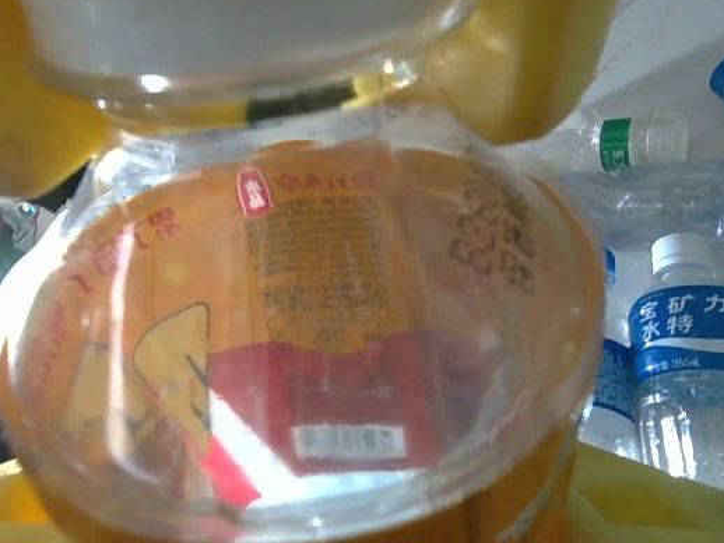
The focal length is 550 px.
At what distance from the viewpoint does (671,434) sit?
27.0 centimetres

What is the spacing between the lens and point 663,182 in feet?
1.16

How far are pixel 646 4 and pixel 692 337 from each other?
1.128 ft

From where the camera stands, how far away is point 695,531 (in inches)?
2.52

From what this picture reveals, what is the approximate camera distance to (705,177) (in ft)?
1.09

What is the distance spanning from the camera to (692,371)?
0.28 m

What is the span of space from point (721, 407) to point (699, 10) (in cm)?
34.1

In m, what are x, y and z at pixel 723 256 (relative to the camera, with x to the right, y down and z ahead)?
(0.220, -0.009, 0.345)

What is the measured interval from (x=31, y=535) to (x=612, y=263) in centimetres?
36.7

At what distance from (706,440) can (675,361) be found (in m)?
0.04

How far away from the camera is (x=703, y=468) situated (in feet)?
0.85

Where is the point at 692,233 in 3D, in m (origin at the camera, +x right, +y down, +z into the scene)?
(0.192, -0.023, 0.326)

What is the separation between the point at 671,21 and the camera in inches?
17.94

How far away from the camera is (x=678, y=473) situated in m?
0.26

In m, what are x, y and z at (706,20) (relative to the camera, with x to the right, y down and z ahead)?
(0.270, -0.197, 0.435)

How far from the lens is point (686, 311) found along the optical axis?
285 millimetres
